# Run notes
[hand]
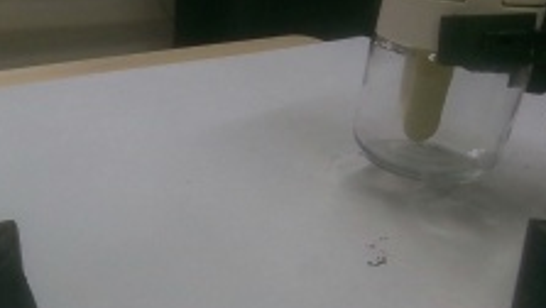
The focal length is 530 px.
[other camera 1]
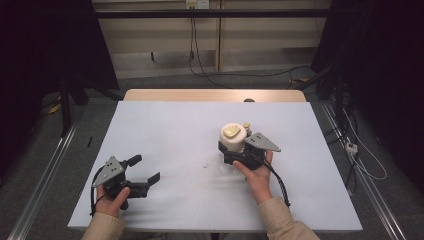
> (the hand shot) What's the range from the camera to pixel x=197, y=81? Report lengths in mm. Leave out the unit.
475
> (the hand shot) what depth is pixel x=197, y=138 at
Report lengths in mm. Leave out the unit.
368
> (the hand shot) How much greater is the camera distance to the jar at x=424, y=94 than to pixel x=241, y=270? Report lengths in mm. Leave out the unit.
45
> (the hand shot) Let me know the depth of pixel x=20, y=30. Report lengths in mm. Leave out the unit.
1518
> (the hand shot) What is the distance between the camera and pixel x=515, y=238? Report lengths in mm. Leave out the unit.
315
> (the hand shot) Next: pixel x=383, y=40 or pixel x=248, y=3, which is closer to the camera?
pixel x=383, y=40
